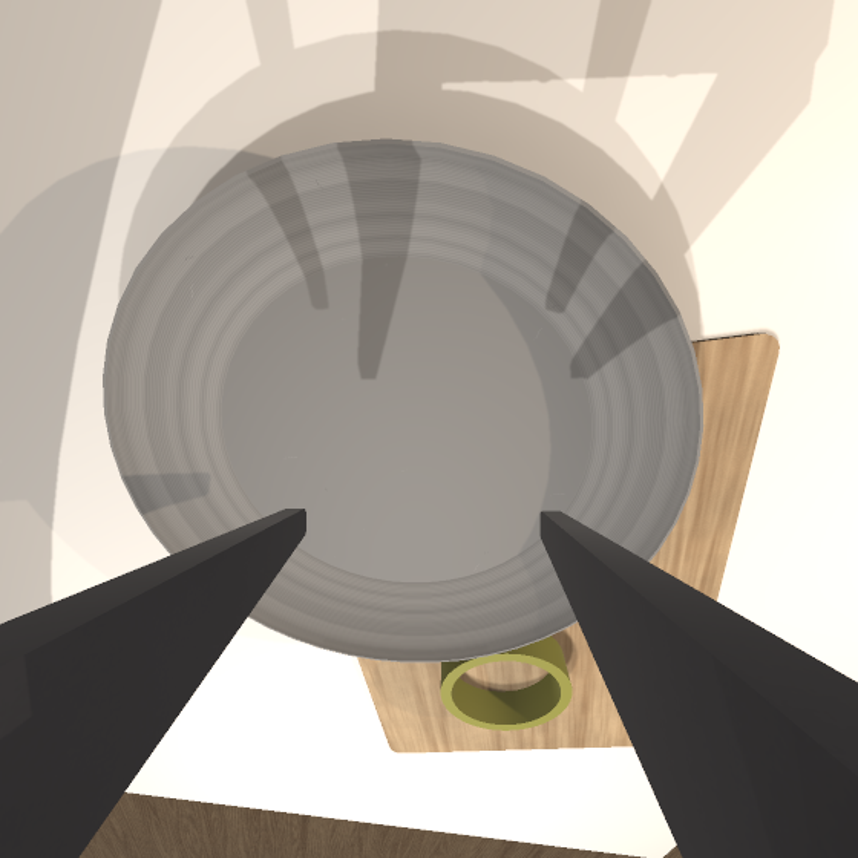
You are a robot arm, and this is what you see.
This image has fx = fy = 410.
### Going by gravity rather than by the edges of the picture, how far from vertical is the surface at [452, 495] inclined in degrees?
90

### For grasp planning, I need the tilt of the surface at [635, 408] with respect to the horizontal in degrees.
35

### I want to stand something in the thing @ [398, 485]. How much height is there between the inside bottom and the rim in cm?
3

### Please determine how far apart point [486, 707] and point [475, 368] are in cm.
27

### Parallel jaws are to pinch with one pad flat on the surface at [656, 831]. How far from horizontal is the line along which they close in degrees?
90

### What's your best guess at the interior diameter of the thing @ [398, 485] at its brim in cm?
27

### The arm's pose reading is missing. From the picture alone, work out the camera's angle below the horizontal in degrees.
62

